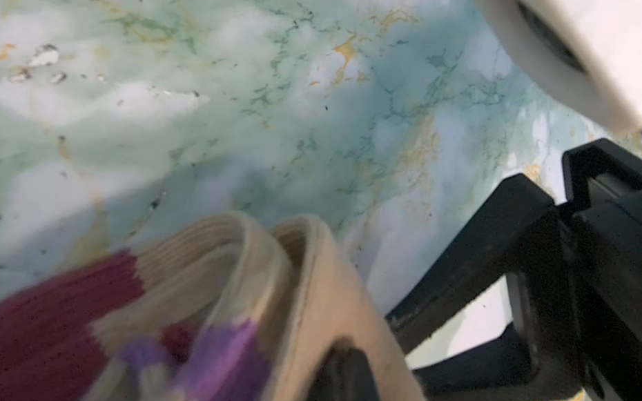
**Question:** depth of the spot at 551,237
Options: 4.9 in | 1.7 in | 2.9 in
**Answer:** 4.9 in

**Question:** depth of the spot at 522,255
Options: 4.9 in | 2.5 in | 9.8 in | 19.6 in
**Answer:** 4.9 in

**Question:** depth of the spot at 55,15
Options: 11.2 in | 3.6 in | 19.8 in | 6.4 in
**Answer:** 3.6 in

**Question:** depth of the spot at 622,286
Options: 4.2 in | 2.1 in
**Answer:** 4.2 in

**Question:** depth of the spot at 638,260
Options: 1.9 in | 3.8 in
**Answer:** 3.8 in

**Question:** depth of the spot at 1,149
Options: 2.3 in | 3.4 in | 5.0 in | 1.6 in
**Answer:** 3.4 in

